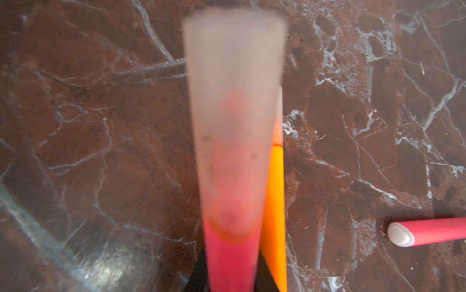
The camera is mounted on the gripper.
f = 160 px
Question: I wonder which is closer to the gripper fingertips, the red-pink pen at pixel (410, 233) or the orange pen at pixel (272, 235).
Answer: the orange pen

